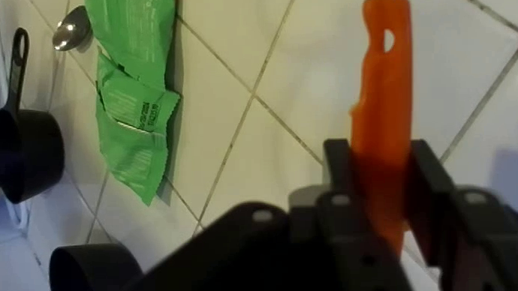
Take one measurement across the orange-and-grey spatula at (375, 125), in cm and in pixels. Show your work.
True size ≈ 1.7 cm
Endpoints: (352, 125), (411, 126)
Size in the image = √((411 − 352)² + (126 − 125)²) = 59 px
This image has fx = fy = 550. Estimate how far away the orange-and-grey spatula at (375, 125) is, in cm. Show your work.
Distance = focal length × true size / size in the image = 550 × 1.7 / 59 = 15.8 cm
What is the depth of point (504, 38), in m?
0.21
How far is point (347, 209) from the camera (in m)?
0.12
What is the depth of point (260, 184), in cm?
33.2
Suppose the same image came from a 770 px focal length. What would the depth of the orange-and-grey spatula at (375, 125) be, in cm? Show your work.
Distance = focal length × true size / size in the image = 770 × 1.7 / 59 = 22.2 cm
